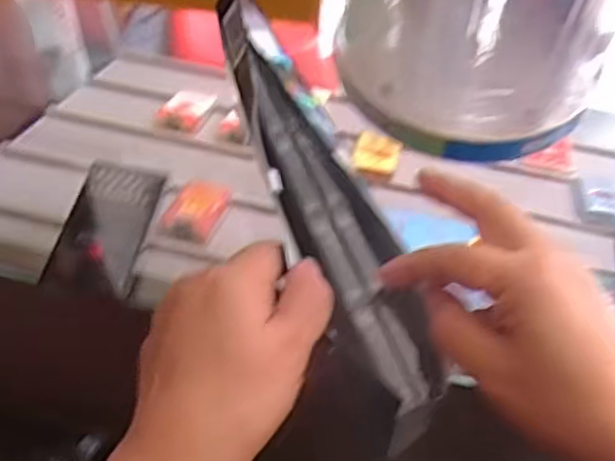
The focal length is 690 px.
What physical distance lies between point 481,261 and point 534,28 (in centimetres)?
37.5

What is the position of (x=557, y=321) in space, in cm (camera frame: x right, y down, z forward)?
(9.6, 3.5, 26.0)

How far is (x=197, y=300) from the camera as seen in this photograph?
290mm

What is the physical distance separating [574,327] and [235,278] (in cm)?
13.9

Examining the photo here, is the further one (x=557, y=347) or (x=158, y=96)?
(x=158, y=96)

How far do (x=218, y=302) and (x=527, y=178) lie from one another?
0.71m

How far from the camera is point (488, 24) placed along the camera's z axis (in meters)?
0.59

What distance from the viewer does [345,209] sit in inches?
14.38

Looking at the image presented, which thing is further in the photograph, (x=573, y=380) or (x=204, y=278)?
(x=204, y=278)

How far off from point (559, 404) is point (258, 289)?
0.429 feet

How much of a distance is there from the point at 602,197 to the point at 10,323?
788mm

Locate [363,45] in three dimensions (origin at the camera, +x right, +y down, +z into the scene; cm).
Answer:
(4.2, -13.9, 51.3)

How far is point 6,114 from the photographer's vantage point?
103.6 cm

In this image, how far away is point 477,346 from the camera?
11.10 inches

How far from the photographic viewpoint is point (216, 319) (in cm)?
28.5

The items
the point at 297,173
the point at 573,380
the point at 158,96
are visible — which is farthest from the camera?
the point at 158,96

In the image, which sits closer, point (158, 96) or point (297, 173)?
point (297, 173)

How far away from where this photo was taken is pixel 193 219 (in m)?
0.71

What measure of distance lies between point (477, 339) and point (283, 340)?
0.08 m

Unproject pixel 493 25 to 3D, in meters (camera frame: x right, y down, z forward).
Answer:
(0.162, -0.178, 0.591)

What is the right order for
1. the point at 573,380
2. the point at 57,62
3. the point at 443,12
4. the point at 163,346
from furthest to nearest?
the point at 57,62 > the point at 443,12 > the point at 163,346 > the point at 573,380

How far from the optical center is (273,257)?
0.32 meters

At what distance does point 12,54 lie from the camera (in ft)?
3.36
